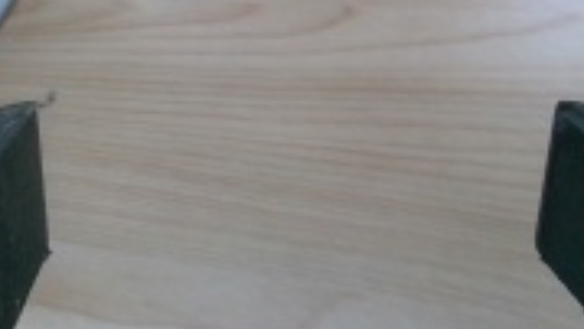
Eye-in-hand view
**Question:** In this picture, how far from the camera is the surface at 17,203, in mm? Return JSON.
**Answer:** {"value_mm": 90}

**Question:** How far off is the surface at 530,92 from whoever took this picture, in mm? Return JSON.
**Answer:** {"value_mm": 196}

**Question:** Would you say the surface at 455,249 is behind the surface at 275,125, depth-wise, from the camera's view? Return JSON.
**Answer:** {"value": false}

**Question:** How far off is the surface at 458,47 from whoever took this picture, in mm? Return JSON.
**Answer:** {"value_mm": 209}

**Question:** depth from camera for the surface at 494,122
(Unit: mm) Return JSON.
**Answer:** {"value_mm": 193}

